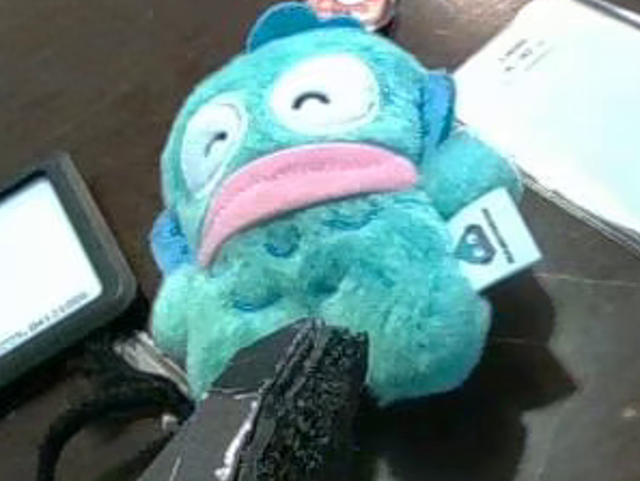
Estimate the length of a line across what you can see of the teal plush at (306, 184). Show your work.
True size: about 8.4 cm
Edges: (159, 181), (515, 189)
Apparent size = sqrt((515 - 159)^2 + (189 - 181)^2) = 356 px
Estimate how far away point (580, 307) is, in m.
0.206
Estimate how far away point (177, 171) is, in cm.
20.2
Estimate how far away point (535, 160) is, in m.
0.230
